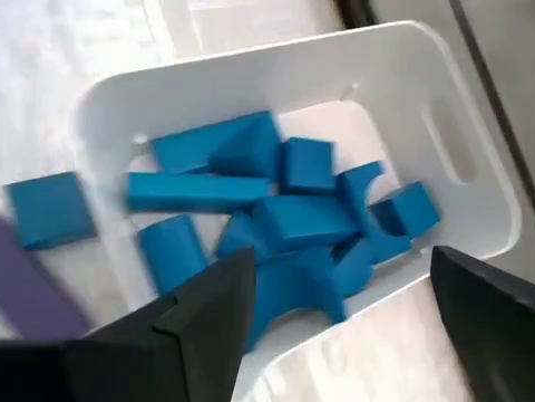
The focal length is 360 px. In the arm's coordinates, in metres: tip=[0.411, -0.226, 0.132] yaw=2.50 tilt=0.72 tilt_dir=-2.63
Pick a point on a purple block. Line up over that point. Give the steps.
Purple block: pixel (38, 308)
Going straight down, the gripper lands at: (265, 282)
Gap right in the picture: about -0.109 m
Gap up in the picture: about -0.015 m
Picture right, in the arm's axes = (cos(yaw), sin(yaw)) = (cos(2.50), sin(2.50)) = (-0.801, 0.598)
Picture up, in the arm's axes = (-sin(yaw), cos(yaw)) = (-0.598, -0.801)
Move = gap right * picture right + gap up * picture up = -0.109 * (-0.801, 0.598) + (-0.015) * (-0.598, -0.801) = (0.096, -0.053) m
Goal = tip + move = (0.411, -0.226) + (0.096, -0.053) = (0.507, -0.279) m
Distance to move = sqrt(0.096^2 + (-0.053)^2) = 0.110 m
Lined up before moving (within 0.02 m)? 0.110 >= 0.02, so no
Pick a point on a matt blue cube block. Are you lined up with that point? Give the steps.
Matt blue cube block: pixel (309, 176)
Going straight down, the gripper lands at: (265, 282)
Gap right in the picture: about 0.023 m
Gap up in the picture: about 0.062 m
Picture right, in the arm's axes = (cos(yaw), sin(yaw)) = (cos(2.50), sin(2.50)) = (-0.801, 0.598)
Picture up, in the arm's axes = (-sin(yaw), cos(yaw)) = (-0.598, -0.801)
Move = gap right * picture right + gap up * picture up = 0.023 * (-0.801, 0.598) + 0.062 * (-0.598, -0.801) = (-0.055, -0.036) m
Goal = tip + move = (0.411, -0.226) + (-0.055, -0.036) = (0.356, -0.262) m
Distance to move = sqrt((-0.055)^2 + (-0.036)^2) = 0.066 m
Lined up (within 0.02 m)? 0.066 >= 0.02, so no
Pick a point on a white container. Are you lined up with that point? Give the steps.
White container: pixel (363, 88)
Going straight down, the gripper lands at: (265, 282)
Gap right in the picture: about 0.068 m
Gap up in the picture: about 0.138 m
Picture right, in the arm's axes = (cos(yaw), sin(yaw)) = (cos(2.50), sin(2.50)) = (-0.801, 0.598)
Picture up, in the arm's axes = (-sin(yaw), cos(yaw)) = (-0.598, -0.801)
Move = gap right * picture right + gap up * picture up = 0.068 * (-0.801, 0.598) + 0.138 * (-0.598, -0.801) = (-0.137, -0.070) m
Goal = tip + move = (0.411, -0.226) + (-0.137, -0.070) = (0.274, -0.296) m
Distance to move = sqrt((-0.137)^2 + (-0.070)^2) = 0.154 m
Lined up (within 0.02 m)? 0.154 >= 0.02, so no
